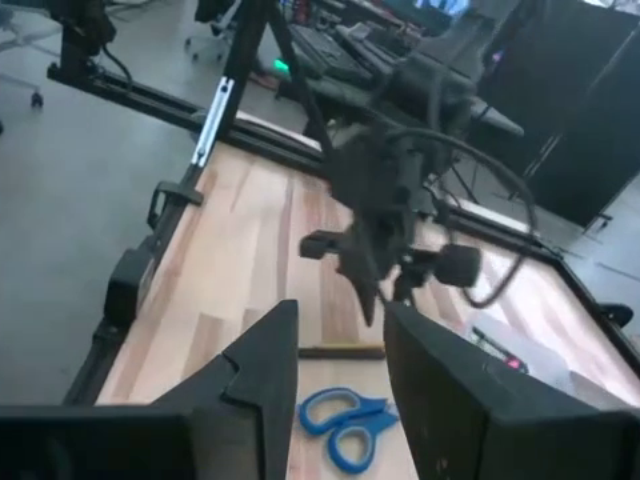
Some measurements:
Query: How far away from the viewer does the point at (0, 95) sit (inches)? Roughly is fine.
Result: 84
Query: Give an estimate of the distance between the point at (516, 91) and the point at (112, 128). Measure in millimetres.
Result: 3975
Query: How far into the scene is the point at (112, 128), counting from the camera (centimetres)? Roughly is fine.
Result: 233
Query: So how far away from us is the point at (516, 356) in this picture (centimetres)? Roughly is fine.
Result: 57
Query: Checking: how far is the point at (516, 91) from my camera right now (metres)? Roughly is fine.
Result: 4.55
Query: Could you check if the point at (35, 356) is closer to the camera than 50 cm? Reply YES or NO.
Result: NO.
